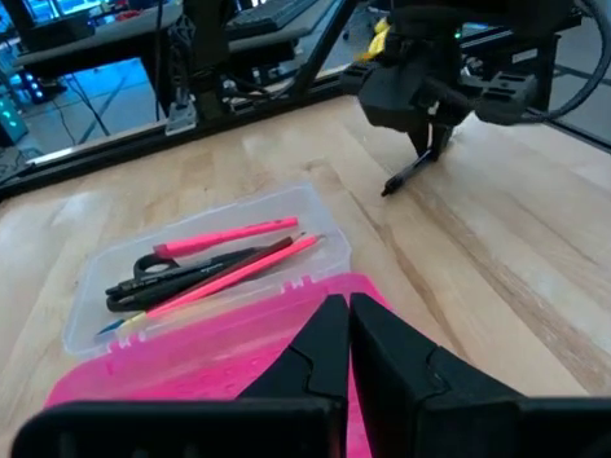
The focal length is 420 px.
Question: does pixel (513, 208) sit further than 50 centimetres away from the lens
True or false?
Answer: False

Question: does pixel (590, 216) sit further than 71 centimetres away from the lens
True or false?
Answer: False

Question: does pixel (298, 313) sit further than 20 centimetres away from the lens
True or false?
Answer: True

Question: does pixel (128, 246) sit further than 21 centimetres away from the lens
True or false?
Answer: True

